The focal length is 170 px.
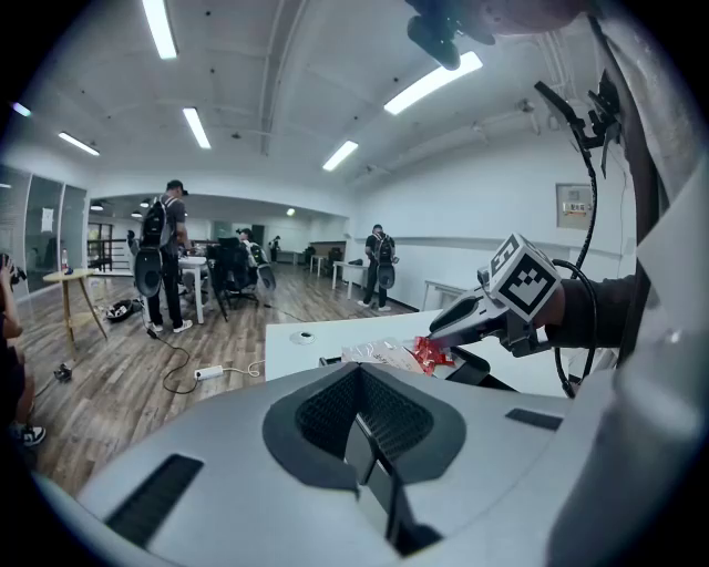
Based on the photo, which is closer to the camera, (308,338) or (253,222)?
(308,338)

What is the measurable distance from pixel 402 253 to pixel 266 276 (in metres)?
2.670

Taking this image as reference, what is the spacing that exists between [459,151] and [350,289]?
3360mm

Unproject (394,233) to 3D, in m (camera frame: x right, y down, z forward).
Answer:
(0.845, -1.080, 3.626)

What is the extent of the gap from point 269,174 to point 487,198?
4.700 metres

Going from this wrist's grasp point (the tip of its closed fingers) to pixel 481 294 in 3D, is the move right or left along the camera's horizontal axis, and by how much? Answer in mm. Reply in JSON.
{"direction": "right", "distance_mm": 180}

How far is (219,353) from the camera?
1.182 meters

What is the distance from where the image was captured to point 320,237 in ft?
18.782

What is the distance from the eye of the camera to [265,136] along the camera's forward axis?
2655 mm

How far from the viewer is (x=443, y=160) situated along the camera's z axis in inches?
97.20

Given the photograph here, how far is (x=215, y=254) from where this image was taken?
1.813m

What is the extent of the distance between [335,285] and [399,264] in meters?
1.714

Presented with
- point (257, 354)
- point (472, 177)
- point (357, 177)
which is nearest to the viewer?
point (257, 354)

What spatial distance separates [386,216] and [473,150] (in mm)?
2285

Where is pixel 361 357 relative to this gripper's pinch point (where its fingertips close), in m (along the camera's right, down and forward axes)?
(-0.002, 0.043, 0.091)

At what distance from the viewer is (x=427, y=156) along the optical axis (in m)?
2.750

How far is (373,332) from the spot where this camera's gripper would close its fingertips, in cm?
39.9

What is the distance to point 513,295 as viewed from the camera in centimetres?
14.1

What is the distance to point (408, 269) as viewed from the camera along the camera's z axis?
3.393 m

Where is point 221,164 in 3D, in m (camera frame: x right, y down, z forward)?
(-3.269, -2.814, 2.867)

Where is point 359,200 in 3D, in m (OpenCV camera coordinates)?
(0.069, -2.404, 4.728)

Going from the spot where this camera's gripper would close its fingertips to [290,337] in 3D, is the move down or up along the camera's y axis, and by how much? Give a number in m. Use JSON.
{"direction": "down", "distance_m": 0.090}

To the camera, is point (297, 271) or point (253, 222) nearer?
point (253, 222)

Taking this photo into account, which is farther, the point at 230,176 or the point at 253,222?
the point at 253,222

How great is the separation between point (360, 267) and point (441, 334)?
10.402 feet

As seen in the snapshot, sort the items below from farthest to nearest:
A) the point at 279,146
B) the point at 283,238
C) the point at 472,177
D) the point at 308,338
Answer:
1. the point at 283,238
2. the point at 279,146
3. the point at 472,177
4. the point at 308,338

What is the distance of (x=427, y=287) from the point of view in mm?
2403
